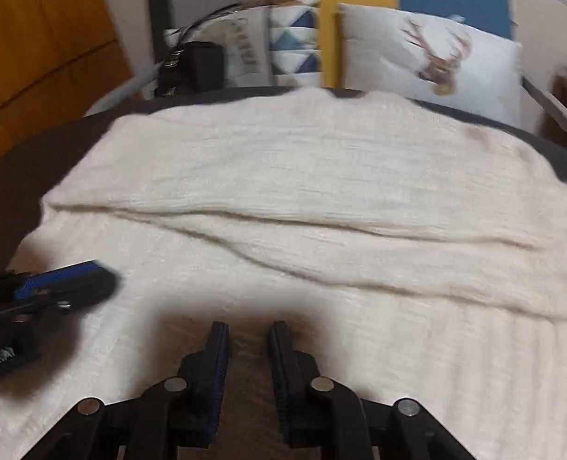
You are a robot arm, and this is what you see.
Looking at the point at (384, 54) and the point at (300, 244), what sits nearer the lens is the point at (300, 244).
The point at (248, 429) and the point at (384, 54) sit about 757 mm from each other.
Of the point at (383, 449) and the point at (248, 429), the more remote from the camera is the point at (248, 429).
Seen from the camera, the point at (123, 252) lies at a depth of 163 mm.
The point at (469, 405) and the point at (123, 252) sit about 208 mm from each other.
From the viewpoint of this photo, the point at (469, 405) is 85 mm away.
